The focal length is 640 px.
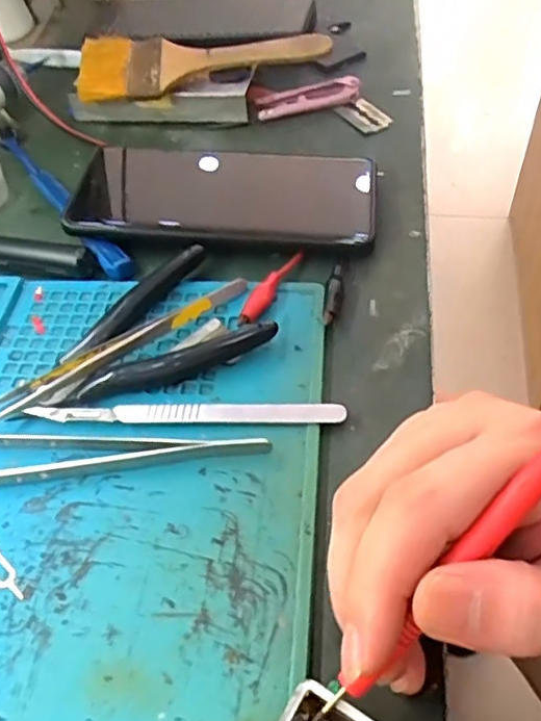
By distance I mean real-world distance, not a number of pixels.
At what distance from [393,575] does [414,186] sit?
0.256m

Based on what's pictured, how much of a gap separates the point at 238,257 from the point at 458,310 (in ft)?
3.784

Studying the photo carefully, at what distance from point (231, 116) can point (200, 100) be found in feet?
0.074

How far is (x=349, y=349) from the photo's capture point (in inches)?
11.54

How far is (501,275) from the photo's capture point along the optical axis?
4.558 feet

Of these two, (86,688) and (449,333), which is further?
(449,333)

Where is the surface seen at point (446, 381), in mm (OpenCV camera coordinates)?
(375, 44, 1363)

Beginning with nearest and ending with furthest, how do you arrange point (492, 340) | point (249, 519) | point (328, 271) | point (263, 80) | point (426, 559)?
point (426, 559) < point (249, 519) < point (328, 271) < point (263, 80) < point (492, 340)

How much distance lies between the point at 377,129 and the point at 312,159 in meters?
0.061

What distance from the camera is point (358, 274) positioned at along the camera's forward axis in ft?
1.058

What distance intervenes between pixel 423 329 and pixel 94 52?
0.295 metres

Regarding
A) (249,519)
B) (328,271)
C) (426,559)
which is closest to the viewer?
(426,559)

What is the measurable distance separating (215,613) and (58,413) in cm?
11.1

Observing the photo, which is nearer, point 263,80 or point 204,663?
point 204,663

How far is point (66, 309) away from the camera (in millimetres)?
321

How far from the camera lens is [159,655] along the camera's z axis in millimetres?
213

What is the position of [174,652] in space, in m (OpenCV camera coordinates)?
(-0.032, 0.098, 0.214)

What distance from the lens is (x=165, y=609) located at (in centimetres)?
22.3

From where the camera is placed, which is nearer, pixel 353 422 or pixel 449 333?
pixel 353 422

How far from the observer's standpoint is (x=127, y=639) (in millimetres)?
218

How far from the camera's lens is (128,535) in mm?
242

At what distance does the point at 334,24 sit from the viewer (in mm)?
486

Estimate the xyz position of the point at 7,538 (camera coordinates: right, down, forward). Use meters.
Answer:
(-0.101, 0.069, 0.244)
